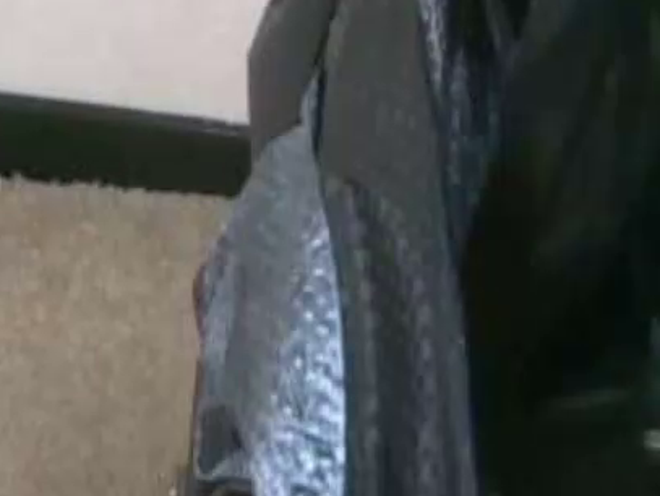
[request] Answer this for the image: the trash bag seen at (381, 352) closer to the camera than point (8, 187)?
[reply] Yes.
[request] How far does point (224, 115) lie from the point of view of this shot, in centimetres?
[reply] About 57.0 cm.
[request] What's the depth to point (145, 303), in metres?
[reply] About 0.545 m.
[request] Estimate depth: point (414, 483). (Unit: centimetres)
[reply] About 9.7 cm.
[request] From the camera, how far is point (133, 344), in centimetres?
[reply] About 52.6 cm.
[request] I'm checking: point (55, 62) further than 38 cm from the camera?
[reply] Yes.
